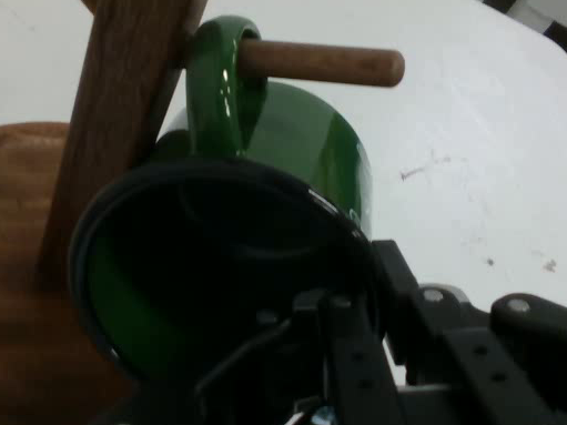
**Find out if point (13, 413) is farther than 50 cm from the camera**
No

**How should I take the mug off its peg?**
Slide its handle gently off the peg's free end.

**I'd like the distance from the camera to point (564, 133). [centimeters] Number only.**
53.5

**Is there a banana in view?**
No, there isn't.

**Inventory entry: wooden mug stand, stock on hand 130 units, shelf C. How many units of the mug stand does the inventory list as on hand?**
130 units

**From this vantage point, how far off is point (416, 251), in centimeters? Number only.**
38.9

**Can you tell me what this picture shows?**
A black gripper is close to a shiny green mug whose handle is looped over a wooden peg, above a pale surface.

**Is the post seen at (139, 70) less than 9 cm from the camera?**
No

